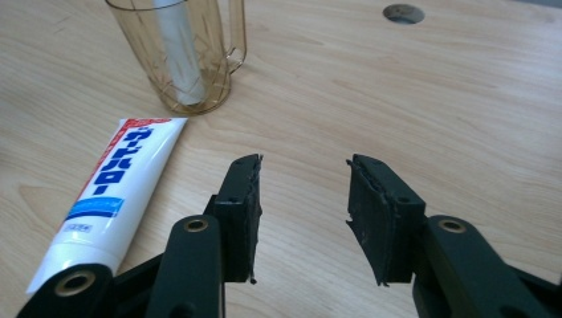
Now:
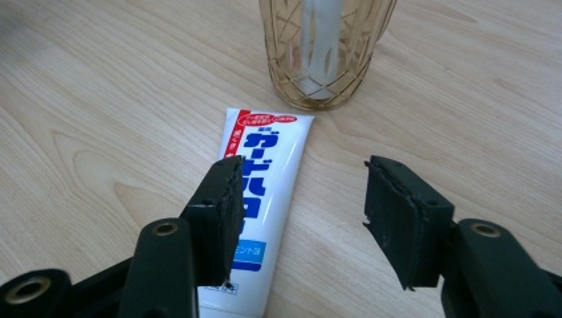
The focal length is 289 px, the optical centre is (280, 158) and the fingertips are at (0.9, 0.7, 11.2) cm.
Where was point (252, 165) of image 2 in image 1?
[125, 151]
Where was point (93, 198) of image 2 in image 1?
out of view
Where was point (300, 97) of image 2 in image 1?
[176, 105]
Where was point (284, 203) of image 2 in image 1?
[151, 178]
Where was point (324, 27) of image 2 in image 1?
[176, 49]
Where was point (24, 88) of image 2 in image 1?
out of view
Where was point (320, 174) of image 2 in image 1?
[190, 158]
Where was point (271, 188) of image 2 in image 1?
[136, 165]
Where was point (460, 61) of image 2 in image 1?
[308, 70]
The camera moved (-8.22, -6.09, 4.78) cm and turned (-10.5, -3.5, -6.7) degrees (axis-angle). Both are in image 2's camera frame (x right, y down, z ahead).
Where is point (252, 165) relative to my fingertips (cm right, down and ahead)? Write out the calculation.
In image 1: (125, 151)
Lens distortion: small
Corrected for the turn = (125, 151) rotated by (10.5, 3.5, 6.7) degrees = (148, 81)
Shift in x = 148 - 252 = -104 px
Pixels from centre = 148 - 280 = -132 px
Depth = (focal length × move right - pixels from centre × move ahead) / shift = (289 × (-8.22) - (-132) × 4.78) / (-104) = (-2375.58 - (-630.96)) / (-104) = -1744.62 / (-104) = 16.8 cm
Right of the camera = (x - centre x) × depth / focal length = (252 - 280) × 16.8 / 289 = -1.6 cm
Down from the camera = (y - centre y) × depth / focal length = (165 - 158) × 16.8 / 289 = 0.4 cm
From the fingertips = (right, down, depth) - fingertips = (-1.6, 0.4, 16.8) - (0.9, 0.7, 11.2) = (-2.5, -0.3, 5.6) cm
Would closing now pinch that exact spot? no
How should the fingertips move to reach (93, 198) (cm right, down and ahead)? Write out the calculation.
In image 1: out of view, so can't triangulate
Depth ≈ 18.7 cm
Right of the camera = (x - centre x) × depth / focal length = (93 - 280) × 18.7 / 289 = -12.1 cm
Down from the camera = (y - centre y) × depth / focal length = (198 - 158) × 18.7 / 289 = 2.6 cm
From the fingertips = (right, down, depth) - fingertips = (-12.1, 2.6, 18.7) - (0.9, 0.7, 11.2) = (-13.0, 1.9, 7.5) cm
Would closing now pinch that exact spot? no
